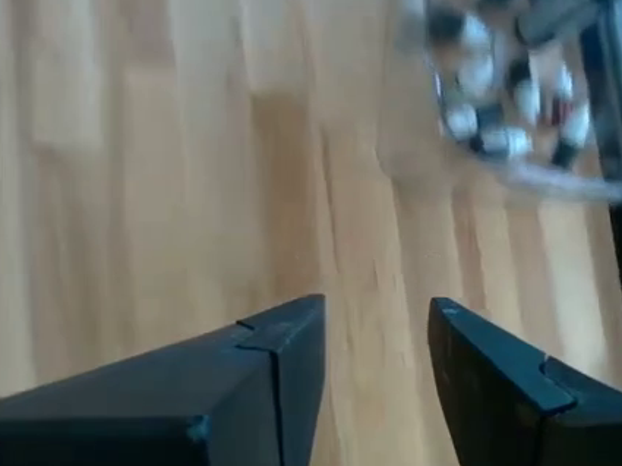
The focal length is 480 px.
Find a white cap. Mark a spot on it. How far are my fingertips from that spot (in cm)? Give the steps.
Where the fingertips would meet: pixel (384, 315), depth ≈ 10.9 cm
White cap: pixel (477, 69), depth ≈ 34.2 cm
Forward = object depth − fingertip depth = 34.2 − 10.9 = 23.3 cm
Right of the fingertips ≈ 9.0 cm
Down from the fingertips ≈ -13.8 cm
Straight-line distance = √(forward² + right² + down²) = √(23.3² + 9.0² + (-13.8)²) = 28.5 cm
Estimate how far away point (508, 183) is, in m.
0.343
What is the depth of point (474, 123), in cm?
33.7
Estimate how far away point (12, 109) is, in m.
0.250
